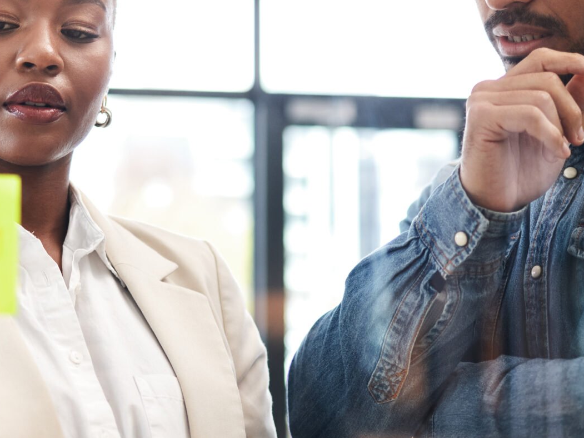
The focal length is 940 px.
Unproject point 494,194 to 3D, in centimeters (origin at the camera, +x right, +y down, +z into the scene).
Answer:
(18, -2, 89)

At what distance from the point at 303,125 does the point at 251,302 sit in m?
0.49

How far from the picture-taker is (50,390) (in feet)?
3.00

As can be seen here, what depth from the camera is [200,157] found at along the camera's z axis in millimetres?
2344

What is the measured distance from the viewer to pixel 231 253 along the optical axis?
2415 mm

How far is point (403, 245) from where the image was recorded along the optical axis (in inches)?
38.3

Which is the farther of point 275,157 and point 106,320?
point 275,157

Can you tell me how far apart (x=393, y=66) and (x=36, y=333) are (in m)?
0.94

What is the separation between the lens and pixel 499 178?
884 millimetres

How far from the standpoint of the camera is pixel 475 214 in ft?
2.94

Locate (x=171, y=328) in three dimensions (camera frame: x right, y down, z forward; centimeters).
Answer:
(-14, 12, 106)

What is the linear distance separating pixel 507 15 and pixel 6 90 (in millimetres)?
503

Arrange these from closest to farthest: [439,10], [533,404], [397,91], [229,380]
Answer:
[533,404] < [229,380] < [439,10] < [397,91]

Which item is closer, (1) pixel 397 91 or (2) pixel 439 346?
(2) pixel 439 346

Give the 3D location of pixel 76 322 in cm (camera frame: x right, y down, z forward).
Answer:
(-23, 11, 100)

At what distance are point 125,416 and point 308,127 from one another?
167 cm

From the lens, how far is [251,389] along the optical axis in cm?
112

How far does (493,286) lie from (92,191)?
76cm

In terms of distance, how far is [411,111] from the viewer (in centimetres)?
207

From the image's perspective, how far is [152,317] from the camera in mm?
1063

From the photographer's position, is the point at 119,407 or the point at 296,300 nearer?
the point at 119,407

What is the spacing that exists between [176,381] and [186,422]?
0.15 feet

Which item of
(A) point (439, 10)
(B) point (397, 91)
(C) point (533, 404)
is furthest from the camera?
(B) point (397, 91)
